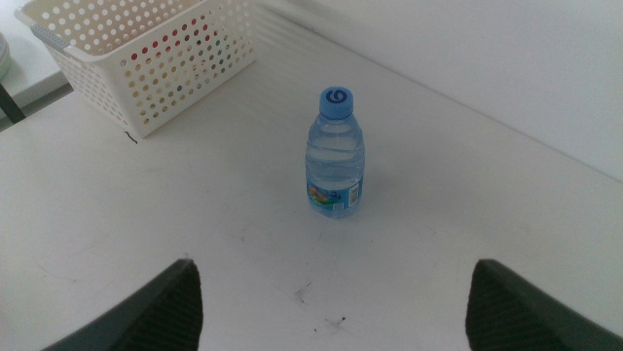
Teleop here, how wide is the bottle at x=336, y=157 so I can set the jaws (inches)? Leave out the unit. 2.4
